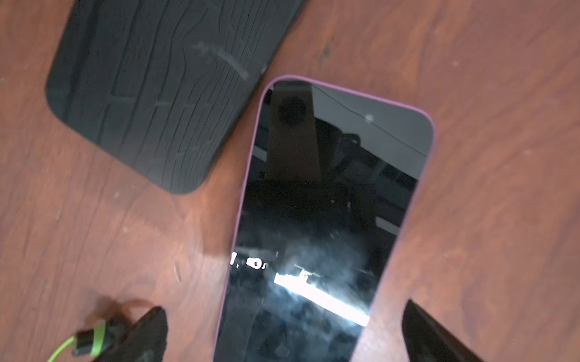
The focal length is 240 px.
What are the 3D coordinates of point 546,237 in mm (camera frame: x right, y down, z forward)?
(126, 26, 120)

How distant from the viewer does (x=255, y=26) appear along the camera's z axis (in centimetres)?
9.4

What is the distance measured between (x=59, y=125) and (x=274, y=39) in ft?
0.34

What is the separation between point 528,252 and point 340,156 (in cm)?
10.7

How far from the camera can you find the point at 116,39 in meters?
0.10

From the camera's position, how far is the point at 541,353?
0.14 metres

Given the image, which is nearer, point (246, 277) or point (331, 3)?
point (331, 3)

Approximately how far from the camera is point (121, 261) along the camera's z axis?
0.12 m

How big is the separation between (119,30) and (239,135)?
0.06 meters

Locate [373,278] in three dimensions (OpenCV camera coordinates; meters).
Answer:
(0.040, 0.044, 0.118)

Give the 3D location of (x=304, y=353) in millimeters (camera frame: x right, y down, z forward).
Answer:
(8, 86, 130)

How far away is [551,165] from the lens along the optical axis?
0.11m

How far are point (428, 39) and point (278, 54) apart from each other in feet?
0.20

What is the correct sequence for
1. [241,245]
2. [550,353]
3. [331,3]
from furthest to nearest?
1. [550,353]
2. [241,245]
3. [331,3]

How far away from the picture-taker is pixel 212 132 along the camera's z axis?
10.4 centimetres

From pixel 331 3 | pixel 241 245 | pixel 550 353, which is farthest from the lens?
pixel 550 353

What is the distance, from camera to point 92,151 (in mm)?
111

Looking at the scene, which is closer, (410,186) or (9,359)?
(410,186)

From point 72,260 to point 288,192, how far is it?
0.391 feet

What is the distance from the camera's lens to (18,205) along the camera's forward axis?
0.380 feet

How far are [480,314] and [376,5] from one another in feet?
0.50

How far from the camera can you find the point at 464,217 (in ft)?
0.39
